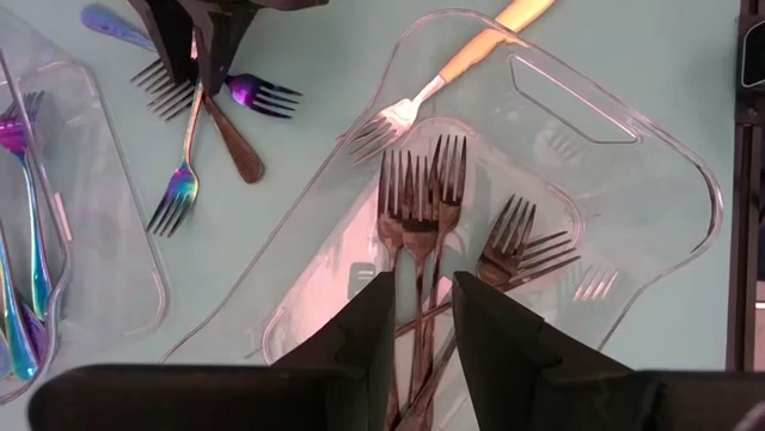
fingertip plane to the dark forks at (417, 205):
16.6 cm
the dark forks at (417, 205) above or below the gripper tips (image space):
above
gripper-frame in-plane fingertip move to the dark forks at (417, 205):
1.2 cm right / 2.9 cm down
